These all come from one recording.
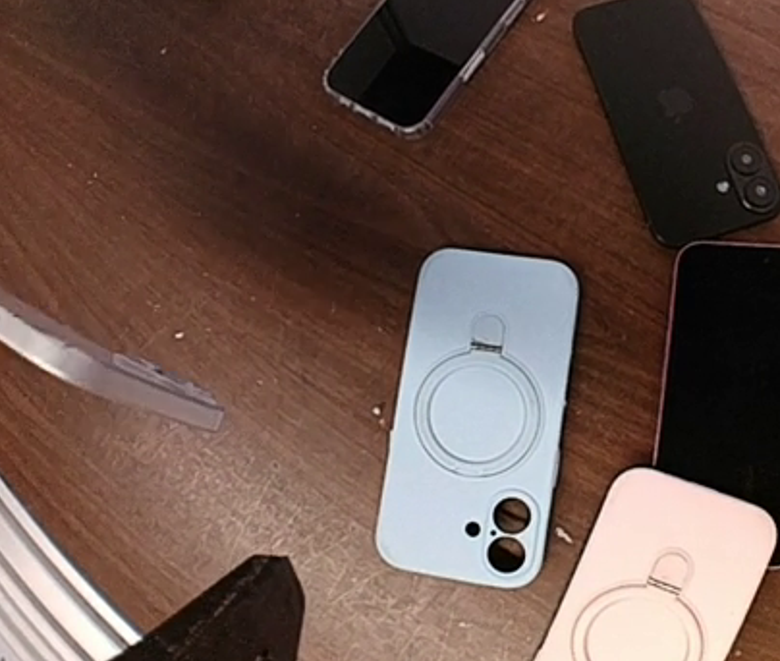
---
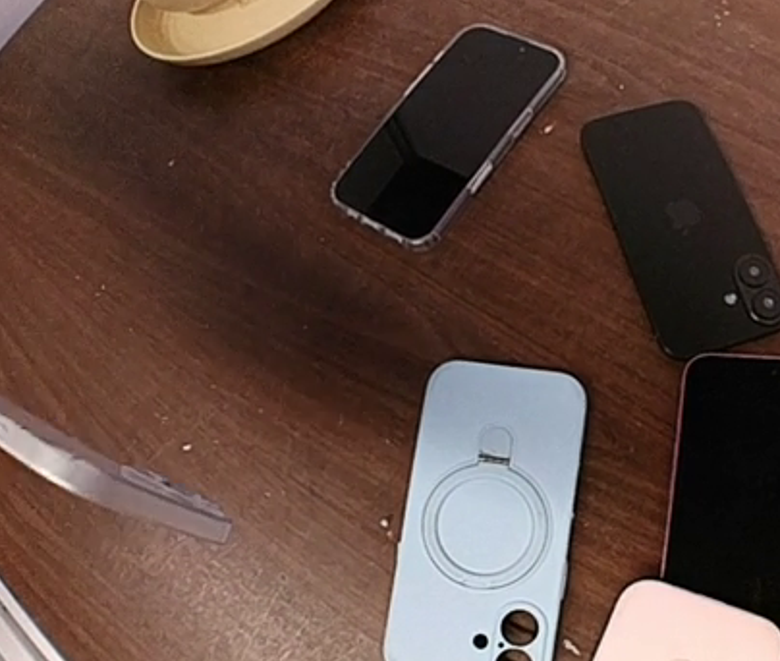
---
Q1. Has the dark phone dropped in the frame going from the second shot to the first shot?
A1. No

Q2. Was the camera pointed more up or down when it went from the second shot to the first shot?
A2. Down

